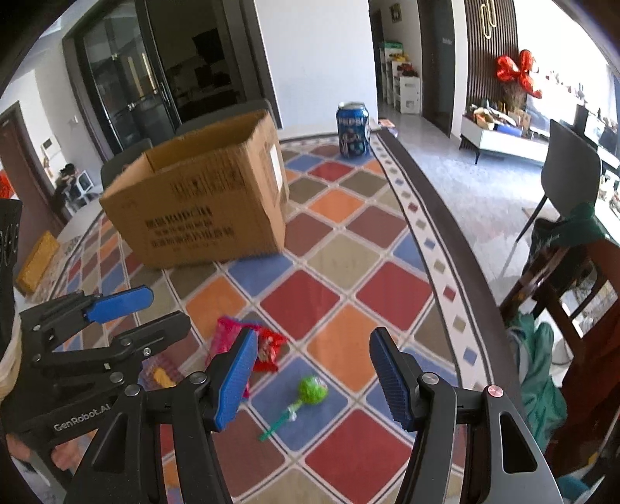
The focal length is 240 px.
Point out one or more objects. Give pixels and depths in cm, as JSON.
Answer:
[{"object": "green lollipop", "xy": [310, 392], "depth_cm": 17.2}, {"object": "blue Pepsi can", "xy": [353, 130], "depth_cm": 38.9}]

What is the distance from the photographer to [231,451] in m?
0.16

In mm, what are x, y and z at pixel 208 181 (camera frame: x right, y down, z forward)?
(-103, -84, 207)

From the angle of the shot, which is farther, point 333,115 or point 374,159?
point 333,115

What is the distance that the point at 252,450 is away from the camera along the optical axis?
0.16m

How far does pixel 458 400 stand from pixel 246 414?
186 mm

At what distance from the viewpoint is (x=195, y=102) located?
250.9cm

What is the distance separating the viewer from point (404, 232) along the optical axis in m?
0.29

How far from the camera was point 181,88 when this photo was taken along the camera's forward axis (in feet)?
7.72

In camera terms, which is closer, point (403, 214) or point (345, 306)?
point (345, 306)

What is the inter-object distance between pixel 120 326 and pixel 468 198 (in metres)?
1.93

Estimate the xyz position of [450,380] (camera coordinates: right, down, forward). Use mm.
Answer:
(124, 103, 173)

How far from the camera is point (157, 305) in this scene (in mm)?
279

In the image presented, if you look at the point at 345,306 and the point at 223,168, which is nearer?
the point at 223,168

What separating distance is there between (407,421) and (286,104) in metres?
1.50

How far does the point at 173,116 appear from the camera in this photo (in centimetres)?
119.8

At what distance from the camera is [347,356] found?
209mm

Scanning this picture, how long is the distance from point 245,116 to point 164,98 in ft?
5.02
